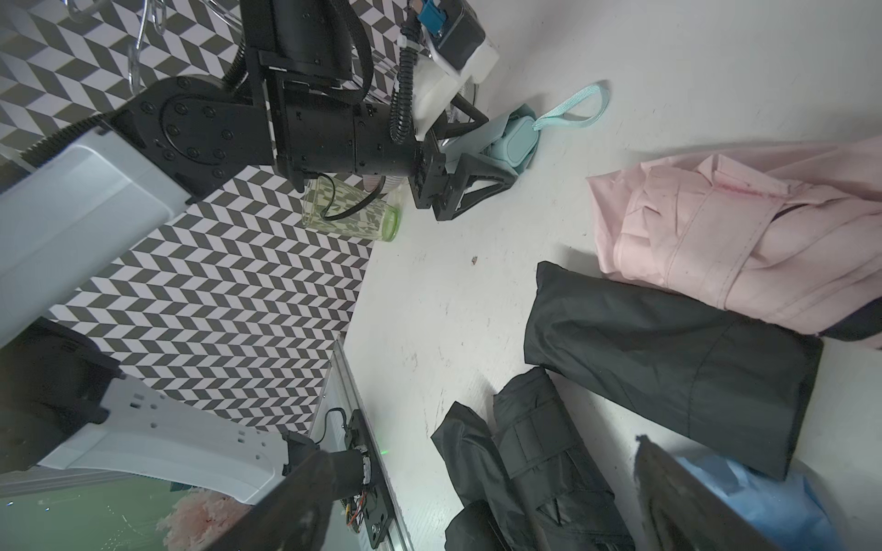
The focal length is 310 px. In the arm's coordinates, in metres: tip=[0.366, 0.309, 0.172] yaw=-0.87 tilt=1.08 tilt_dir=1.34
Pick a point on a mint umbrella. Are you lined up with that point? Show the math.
Mint umbrella: at (517, 138)
Where the gripper would land if lowered straight down: (648, 430)
Gap right in the image ≈ -0.066 m
Gap up in the image ≈ 0.244 m
Image right, in the arm's axes = (cos(yaw), sin(yaw)) = (cos(-0.87), sin(-0.87)) = (0.645, -0.764)
Image up, in the arm's axes = (-sin(yaw), cos(yaw)) = (0.764, 0.645)
Move = gap right · image right + gap up · image up = -0.066 · (0.645, -0.764) + 0.244 · (0.764, 0.645) = (0.144, 0.208) m
Goal = tip + move = (0.366, 0.309) + (0.144, 0.208) = (0.510, 0.517) m
Length of the move = √(0.144² + 0.208²) = 0.253 m
Lined up (within 0.02 m)? 0.253 ≥ 0.02, so no
